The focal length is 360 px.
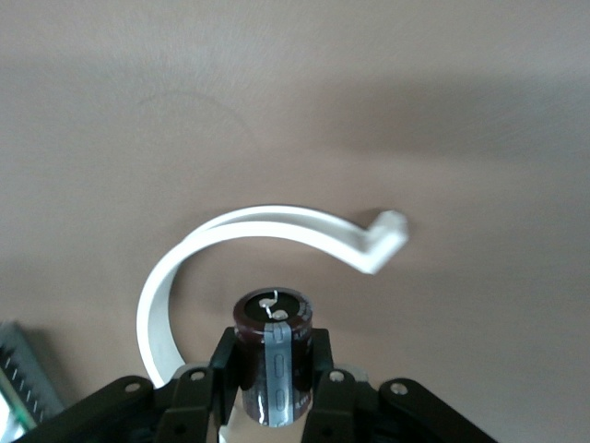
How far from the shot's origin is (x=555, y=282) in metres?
0.183

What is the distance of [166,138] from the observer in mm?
184

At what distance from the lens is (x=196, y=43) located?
0.543 feet

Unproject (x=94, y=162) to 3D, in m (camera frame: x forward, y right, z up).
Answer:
(0.194, -0.111, 0.034)

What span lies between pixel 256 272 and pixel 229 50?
0.380ft

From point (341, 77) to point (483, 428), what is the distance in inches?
8.92

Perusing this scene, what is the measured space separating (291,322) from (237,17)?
0.440 feet

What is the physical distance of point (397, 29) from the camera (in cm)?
15.2

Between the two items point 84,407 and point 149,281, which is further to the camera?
point 149,281

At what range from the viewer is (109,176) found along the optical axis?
196 mm

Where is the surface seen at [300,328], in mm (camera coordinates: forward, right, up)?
(127, 1, -36)

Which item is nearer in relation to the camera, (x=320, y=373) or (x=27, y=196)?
(x=320, y=373)

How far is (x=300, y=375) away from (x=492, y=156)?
5.12 inches

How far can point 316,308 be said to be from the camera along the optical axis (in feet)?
0.683

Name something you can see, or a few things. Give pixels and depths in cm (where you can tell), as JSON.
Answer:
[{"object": "electrolytic capacitor", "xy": [273, 355], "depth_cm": 12.5}, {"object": "white C-shaped ring", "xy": [249, 231]}]

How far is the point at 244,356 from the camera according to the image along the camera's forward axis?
0.131 m

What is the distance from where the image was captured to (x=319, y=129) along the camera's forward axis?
0.172 meters

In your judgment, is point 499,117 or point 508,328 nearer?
point 499,117
